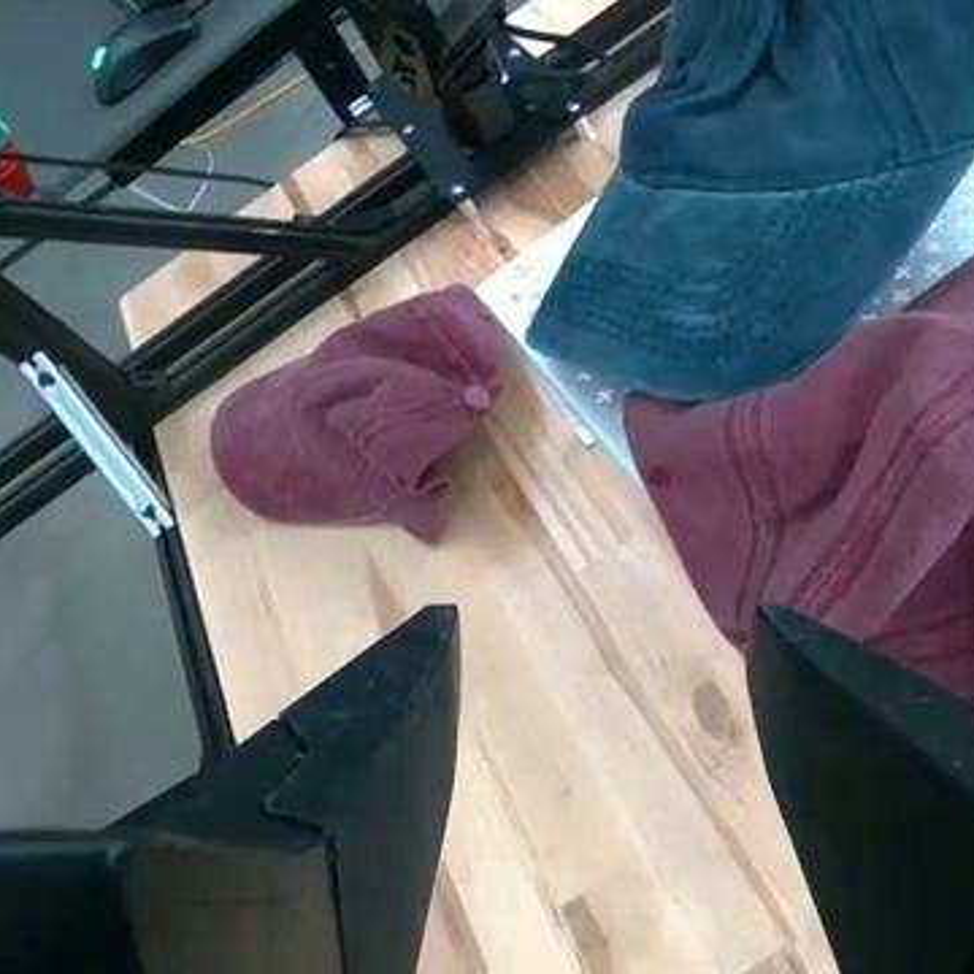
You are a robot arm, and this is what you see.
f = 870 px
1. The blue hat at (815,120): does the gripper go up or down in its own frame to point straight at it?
Move the gripper up.
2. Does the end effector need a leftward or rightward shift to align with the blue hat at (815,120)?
Looks like right.
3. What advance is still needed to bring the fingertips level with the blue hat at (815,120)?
0.237 metres along the approach axis.
